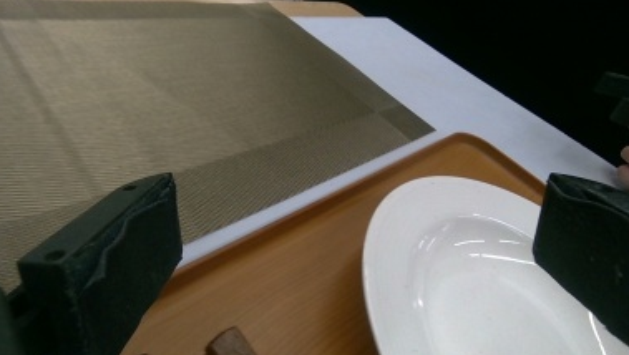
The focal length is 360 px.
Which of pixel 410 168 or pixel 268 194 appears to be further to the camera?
pixel 410 168

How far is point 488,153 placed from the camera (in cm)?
37.0

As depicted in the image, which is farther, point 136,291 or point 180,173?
point 180,173

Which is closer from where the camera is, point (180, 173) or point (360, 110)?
point (180, 173)

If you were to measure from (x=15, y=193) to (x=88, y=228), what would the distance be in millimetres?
166

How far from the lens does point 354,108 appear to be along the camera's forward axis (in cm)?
36.5

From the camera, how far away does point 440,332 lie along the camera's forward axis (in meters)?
0.20

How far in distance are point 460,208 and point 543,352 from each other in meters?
0.10

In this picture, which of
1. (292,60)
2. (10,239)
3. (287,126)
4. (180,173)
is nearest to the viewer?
(10,239)

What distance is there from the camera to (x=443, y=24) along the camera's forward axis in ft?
3.85

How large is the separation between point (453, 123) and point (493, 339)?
269mm

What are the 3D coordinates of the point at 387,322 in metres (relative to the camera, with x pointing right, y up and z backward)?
(0.032, -0.064, -0.157)

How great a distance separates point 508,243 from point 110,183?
0.26 m

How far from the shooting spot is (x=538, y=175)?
0.39 meters

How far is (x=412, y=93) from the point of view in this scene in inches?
17.26

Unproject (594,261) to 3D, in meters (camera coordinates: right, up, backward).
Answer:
(0.059, -0.017, -0.074)

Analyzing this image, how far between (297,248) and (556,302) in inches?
6.88

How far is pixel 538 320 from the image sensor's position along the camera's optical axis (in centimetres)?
22.4

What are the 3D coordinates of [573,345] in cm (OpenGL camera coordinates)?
(15.8, -10.3, -21.6)

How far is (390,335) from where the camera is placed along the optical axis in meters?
0.15

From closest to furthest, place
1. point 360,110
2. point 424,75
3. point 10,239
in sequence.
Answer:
point 10,239 < point 360,110 < point 424,75

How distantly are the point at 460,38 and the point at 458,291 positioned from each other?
3.647 feet

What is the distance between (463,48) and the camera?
3.717ft
